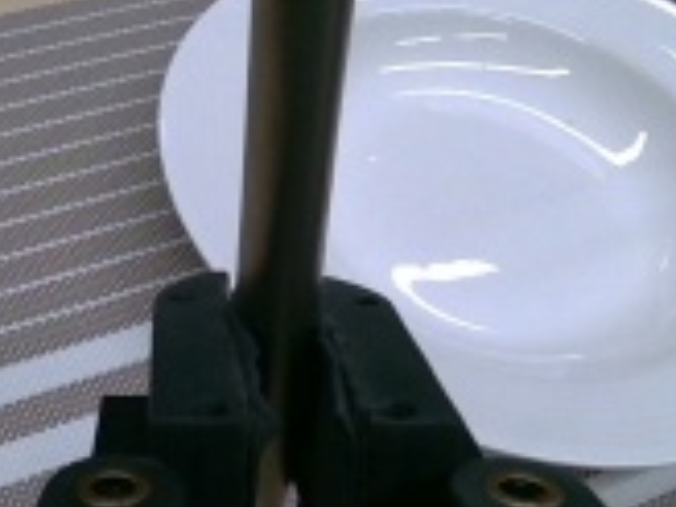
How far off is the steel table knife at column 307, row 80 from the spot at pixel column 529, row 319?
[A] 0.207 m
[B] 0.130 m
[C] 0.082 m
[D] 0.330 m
A

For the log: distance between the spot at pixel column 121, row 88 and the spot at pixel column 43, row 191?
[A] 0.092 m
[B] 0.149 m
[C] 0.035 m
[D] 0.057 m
D

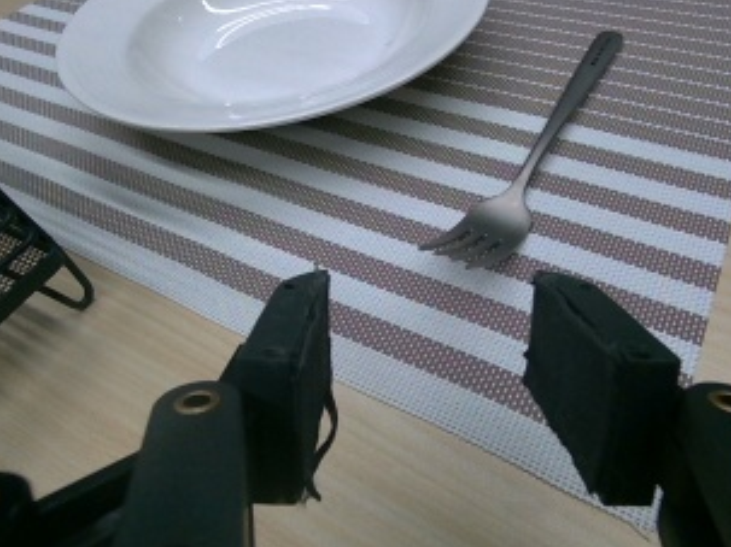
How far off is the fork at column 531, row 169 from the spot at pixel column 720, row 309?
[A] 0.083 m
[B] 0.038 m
A

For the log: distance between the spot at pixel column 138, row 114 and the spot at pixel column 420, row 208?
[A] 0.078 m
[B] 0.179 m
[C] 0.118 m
C

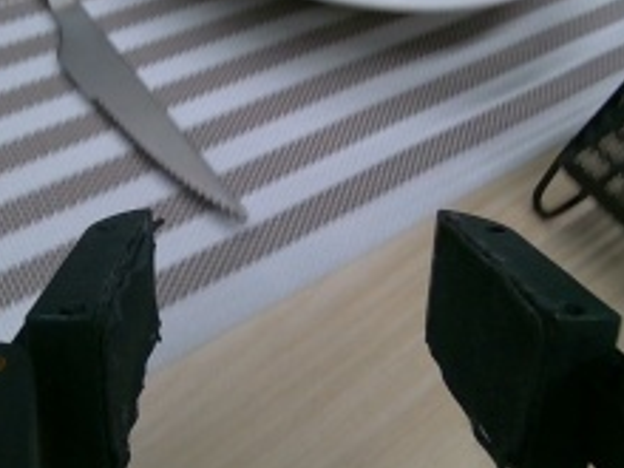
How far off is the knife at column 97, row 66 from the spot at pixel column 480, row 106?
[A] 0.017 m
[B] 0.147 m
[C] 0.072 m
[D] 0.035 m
B

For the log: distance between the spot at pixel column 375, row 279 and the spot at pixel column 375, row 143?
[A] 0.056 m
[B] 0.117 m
A

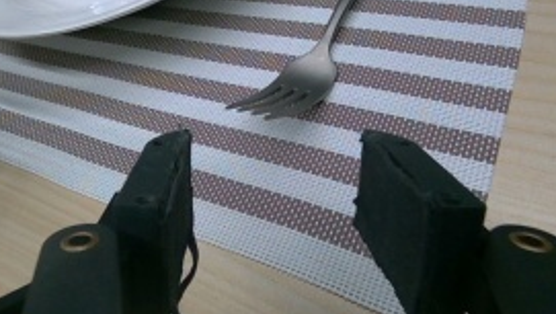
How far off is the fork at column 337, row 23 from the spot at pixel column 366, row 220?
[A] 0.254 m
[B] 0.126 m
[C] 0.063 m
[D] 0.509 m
B

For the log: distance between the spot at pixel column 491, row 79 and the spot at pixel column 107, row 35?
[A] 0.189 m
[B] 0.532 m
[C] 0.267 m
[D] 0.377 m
A

